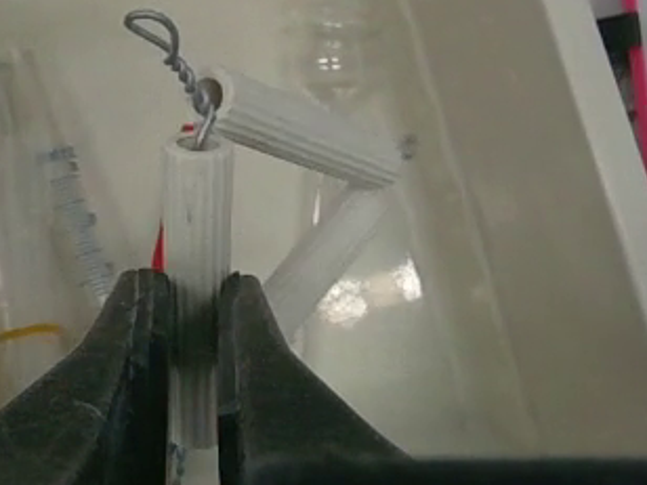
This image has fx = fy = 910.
Tell me whether the surface at (198,345) is closer to the camera than the surface at (501,343).
Answer:
yep
How far does the surface at (253,192) lie from the point of view of this shot in m? Number only.
Answer:
0.353
depth from camera for the surface at (311,198)
Report lengths in m. Number only.
Answer:
0.355
Measure the straight-line distance from the surface at (194,24) to the surface at (406,131). Report lengths in m. Number only.
Answer:
0.095
Camera-to-surface at (406,131) range in m? Number only.
Answer:
0.351
